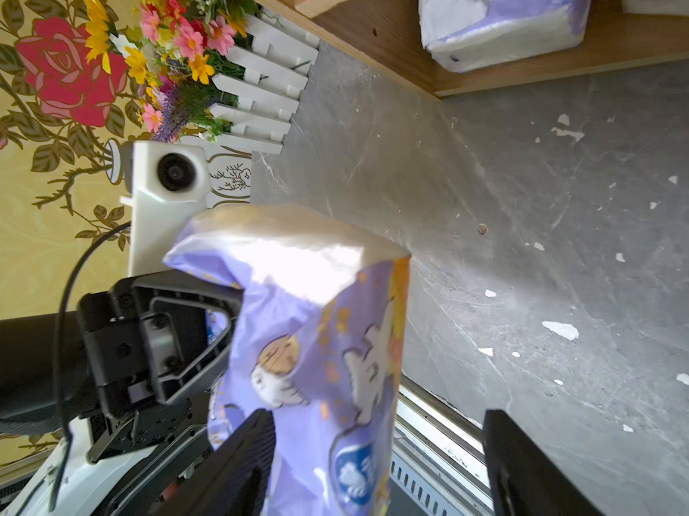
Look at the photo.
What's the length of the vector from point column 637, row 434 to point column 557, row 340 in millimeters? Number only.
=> 79
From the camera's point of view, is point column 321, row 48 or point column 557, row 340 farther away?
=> point column 321, row 48
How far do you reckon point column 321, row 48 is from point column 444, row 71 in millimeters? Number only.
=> 225
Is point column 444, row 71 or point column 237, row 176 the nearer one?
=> point column 444, row 71
